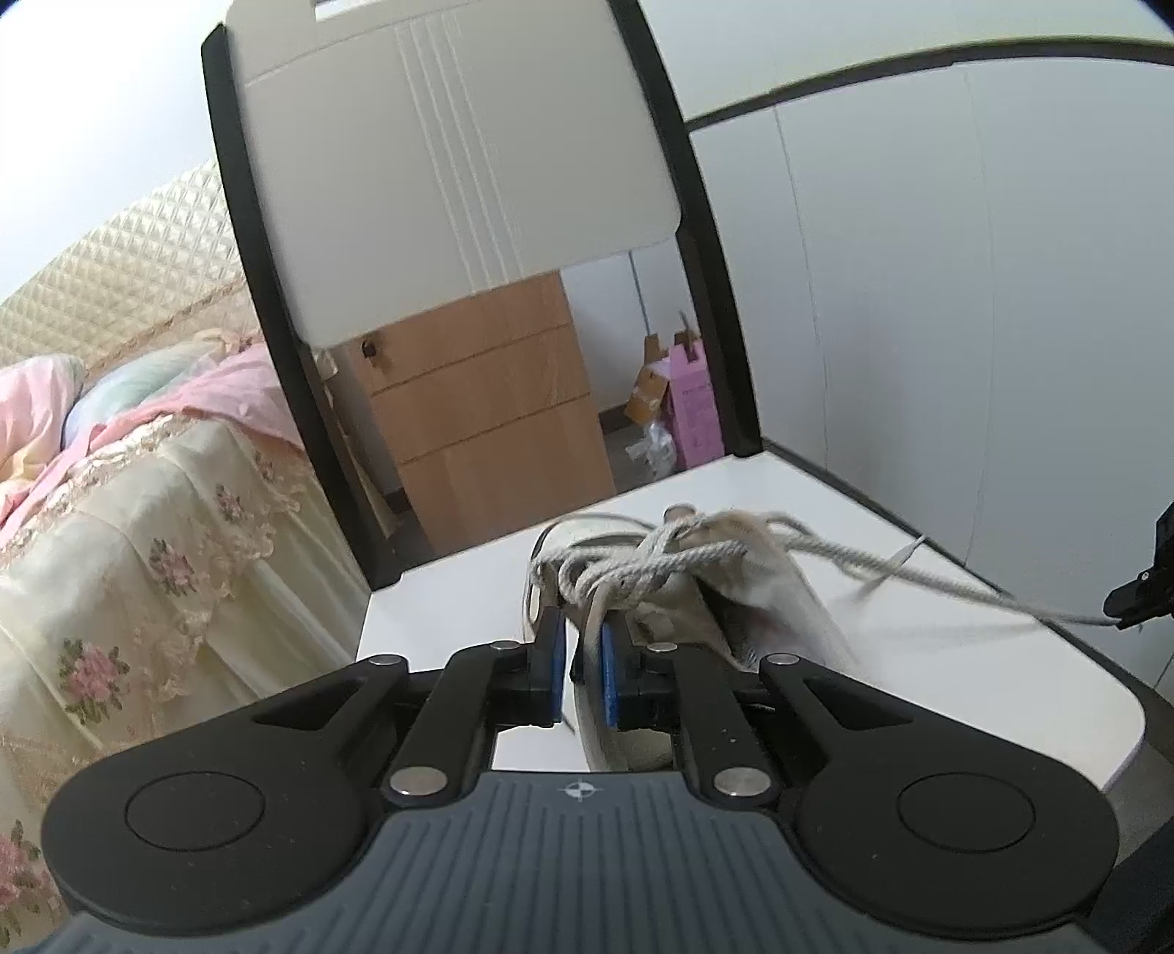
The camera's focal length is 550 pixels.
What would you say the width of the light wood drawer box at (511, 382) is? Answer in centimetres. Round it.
14 cm.
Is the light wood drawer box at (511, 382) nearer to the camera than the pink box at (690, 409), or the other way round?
The light wood drawer box.
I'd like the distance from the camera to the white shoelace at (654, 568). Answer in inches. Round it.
6 in.
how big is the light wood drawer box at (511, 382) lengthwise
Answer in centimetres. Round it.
40 cm.
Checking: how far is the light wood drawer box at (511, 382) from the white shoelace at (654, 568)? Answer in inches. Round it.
34 in.
